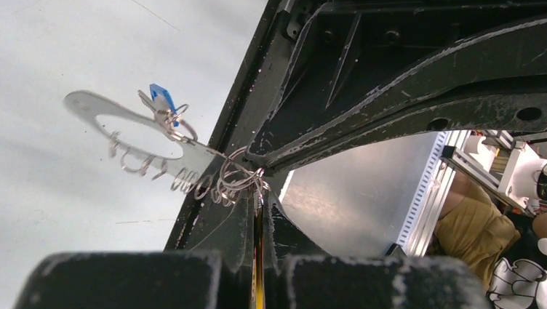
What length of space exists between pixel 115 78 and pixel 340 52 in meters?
0.310

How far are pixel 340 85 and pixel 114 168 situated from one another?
336 mm

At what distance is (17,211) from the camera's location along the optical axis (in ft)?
1.094

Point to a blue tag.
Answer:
(162, 96)

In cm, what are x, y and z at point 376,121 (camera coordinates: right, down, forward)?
(4.2, -1.4, 13.1)

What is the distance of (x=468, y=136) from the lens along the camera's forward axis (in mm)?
784

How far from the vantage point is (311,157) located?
132 mm

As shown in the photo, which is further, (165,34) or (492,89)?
(165,34)

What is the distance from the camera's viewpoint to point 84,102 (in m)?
0.352

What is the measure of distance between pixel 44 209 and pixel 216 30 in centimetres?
30.5

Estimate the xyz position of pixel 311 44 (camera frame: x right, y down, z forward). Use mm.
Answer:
(18, -53, 152)

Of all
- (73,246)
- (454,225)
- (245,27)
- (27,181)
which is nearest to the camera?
(27,181)

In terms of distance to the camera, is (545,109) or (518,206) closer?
(545,109)

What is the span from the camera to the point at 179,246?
17.29 inches

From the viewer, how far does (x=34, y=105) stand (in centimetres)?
32.8

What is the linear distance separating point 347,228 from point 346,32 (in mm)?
513

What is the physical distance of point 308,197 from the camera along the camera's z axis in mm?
543

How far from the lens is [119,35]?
1.184ft
